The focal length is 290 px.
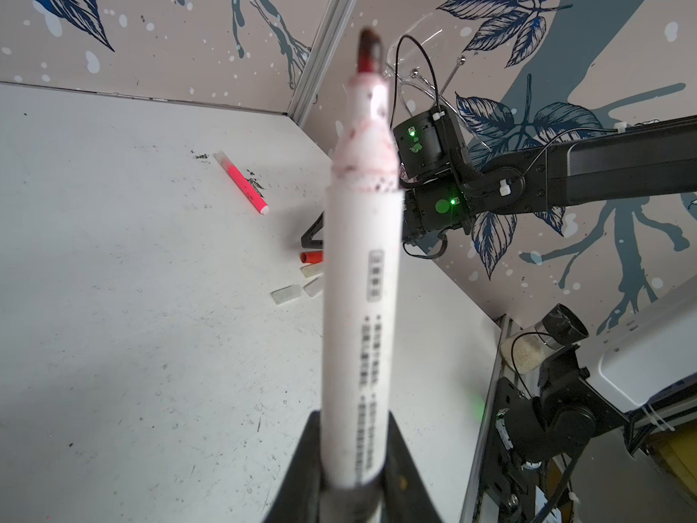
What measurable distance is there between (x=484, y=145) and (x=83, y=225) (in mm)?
650

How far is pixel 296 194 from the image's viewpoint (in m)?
0.55

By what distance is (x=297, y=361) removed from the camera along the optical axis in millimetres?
329

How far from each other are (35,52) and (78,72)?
0.05 meters

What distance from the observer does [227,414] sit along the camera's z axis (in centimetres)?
26.1

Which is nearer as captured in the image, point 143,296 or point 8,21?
point 143,296

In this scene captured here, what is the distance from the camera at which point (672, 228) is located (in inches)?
19.14

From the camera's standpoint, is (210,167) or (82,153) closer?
(82,153)

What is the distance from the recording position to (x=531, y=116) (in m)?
0.54

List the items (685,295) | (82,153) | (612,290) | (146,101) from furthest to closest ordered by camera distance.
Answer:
(612,290), (146,101), (82,153), (685,295)

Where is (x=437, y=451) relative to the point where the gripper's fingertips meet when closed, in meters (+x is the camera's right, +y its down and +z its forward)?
(0.105, 0.159, 0.255)

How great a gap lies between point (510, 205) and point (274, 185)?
38.5cm

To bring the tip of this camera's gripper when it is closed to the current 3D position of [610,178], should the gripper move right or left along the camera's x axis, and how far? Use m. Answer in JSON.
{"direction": "right", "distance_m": 0.231}

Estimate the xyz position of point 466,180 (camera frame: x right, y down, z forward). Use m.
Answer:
(0.126, -0.081, 0.312)

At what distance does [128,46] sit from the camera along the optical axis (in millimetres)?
463

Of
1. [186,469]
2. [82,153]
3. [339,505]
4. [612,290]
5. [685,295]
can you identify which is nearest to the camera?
[339,505]

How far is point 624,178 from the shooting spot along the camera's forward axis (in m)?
0.25

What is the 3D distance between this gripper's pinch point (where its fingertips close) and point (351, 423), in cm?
3.9

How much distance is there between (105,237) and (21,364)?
13.1cm

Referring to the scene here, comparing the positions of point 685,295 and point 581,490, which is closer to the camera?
point 685,295

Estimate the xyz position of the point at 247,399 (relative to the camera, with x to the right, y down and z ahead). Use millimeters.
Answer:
(-94, 120, 278)

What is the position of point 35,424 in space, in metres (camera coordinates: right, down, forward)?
(-0.209, 0.102, 0.199)

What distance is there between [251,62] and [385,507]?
0.76 metres

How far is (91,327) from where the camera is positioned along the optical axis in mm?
250

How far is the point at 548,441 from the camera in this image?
350mm

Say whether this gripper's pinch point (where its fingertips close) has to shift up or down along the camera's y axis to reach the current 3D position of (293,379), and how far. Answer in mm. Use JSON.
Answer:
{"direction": "down", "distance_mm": 67}

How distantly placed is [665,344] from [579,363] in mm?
80
